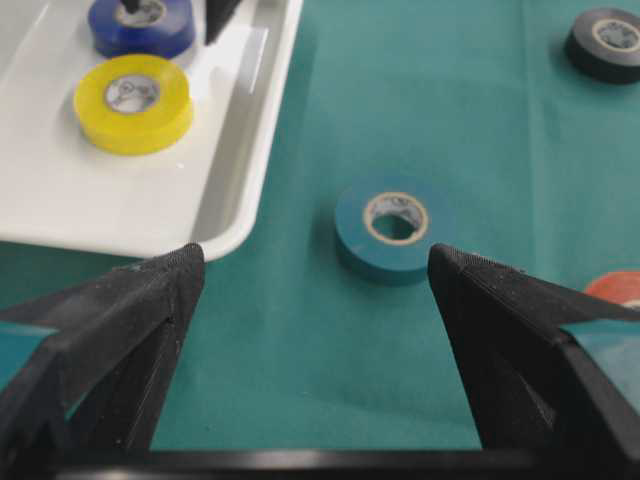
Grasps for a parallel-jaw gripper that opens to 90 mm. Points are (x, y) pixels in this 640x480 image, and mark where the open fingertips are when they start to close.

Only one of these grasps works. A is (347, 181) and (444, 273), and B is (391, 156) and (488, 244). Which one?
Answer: A

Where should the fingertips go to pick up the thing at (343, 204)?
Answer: [[319, 213], [465, 248]]

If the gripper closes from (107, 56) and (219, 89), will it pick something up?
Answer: No

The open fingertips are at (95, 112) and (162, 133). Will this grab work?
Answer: No

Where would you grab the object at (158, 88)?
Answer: [[69, 125], [202, 98]]

